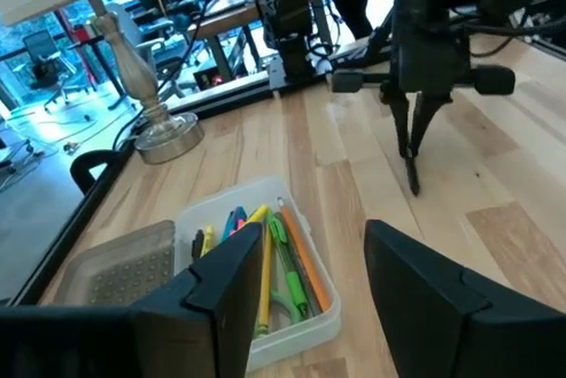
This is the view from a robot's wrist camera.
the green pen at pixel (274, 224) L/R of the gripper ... left
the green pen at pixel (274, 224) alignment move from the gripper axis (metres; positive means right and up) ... -0.018, -0.125
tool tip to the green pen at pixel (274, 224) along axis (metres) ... 0.250
